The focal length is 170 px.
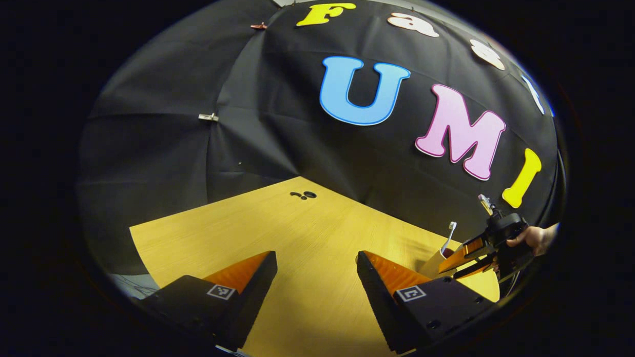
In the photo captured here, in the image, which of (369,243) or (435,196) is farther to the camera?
(435,196)

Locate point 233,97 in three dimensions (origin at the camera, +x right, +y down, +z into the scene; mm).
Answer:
(-383, -422, 593)

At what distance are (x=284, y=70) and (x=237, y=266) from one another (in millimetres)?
814

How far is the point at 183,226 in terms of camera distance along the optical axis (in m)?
0.267

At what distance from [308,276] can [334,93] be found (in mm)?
655

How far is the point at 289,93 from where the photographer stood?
62.8cm

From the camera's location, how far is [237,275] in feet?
0.301

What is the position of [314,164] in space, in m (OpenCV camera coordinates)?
(-0.014, -0.070, 0.740)

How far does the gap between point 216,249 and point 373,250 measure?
1.322 ft

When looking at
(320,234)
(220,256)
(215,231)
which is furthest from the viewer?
(320,234)

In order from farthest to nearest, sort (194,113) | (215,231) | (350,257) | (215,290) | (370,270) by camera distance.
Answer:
(194,113) > (350,257) > (215,231) > (370,270) > (215,290)

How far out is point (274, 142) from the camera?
0.733m

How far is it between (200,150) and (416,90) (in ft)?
2.928

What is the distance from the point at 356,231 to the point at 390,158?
0.324m

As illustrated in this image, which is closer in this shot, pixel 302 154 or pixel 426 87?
pixel 426 87

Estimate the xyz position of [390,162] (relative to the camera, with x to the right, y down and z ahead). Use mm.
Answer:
(272, -70, 571)

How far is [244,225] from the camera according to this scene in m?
0.364

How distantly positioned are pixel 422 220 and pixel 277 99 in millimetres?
885

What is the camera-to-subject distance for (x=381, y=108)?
19.60 inches

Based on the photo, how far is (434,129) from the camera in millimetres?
439

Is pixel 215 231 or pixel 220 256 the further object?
pixel 215 231

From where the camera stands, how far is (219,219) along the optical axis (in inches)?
13.67

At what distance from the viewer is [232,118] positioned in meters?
0.630
